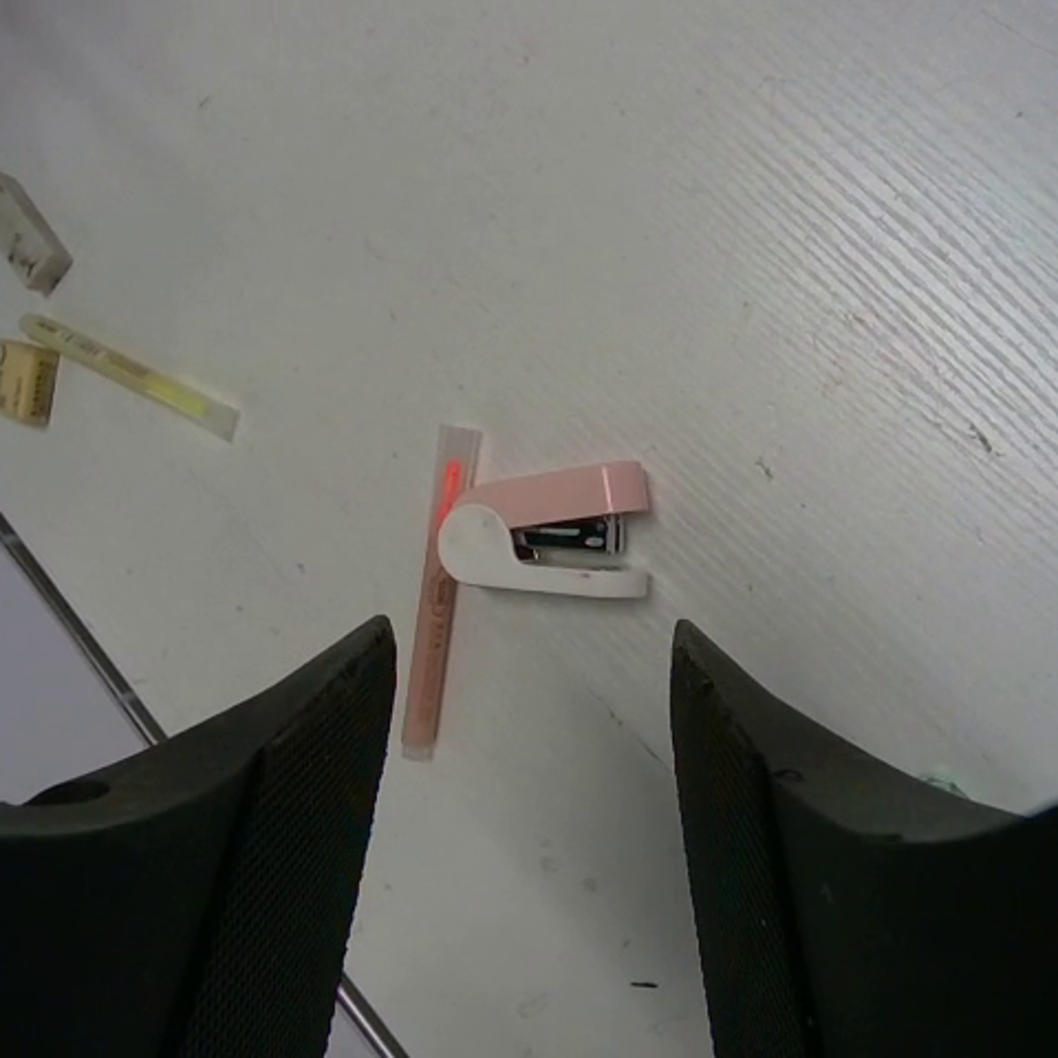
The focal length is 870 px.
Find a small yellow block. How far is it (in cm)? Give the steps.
Pixel: (25, 380)
Edges: (17, 420), (31, 344)
Apparent span = √((31 - 17)² + (420 - 344)²) = 77 px
Real span ≈ 3.3 cm
Depth = focal length · real span / apparent span = 870 · 3.3 / 77 = 37.3 cm
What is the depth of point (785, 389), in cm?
26.2
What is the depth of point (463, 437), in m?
0.297
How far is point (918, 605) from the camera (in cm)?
25.0
